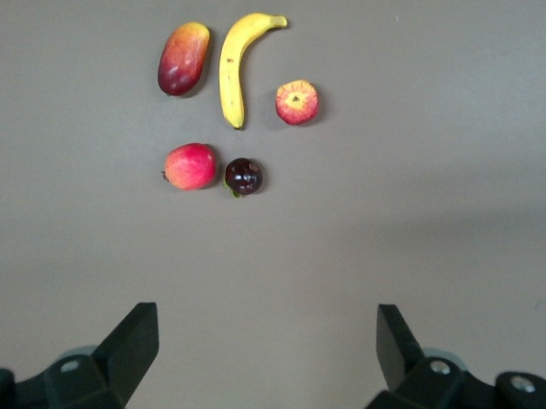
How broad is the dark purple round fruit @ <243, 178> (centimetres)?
roughly 6.0 cm
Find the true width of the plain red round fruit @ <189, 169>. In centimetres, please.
roughly 7.8 cm
